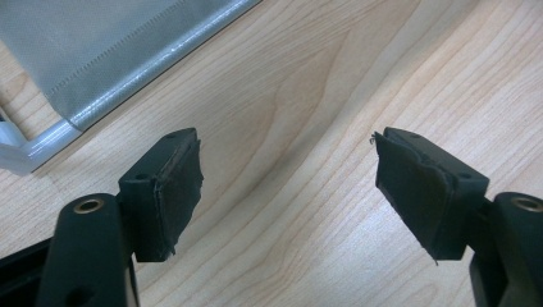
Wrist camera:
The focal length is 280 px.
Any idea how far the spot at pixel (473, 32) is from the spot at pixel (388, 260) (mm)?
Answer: 144 millimetres
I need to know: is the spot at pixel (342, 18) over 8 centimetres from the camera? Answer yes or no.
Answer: yes
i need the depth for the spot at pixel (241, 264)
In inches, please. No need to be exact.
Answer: 6 inches
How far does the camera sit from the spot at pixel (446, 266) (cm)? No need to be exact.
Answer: 14 centimetres
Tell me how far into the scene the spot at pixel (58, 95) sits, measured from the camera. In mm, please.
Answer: 146 millimetres
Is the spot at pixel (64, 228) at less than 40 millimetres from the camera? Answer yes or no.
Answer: no
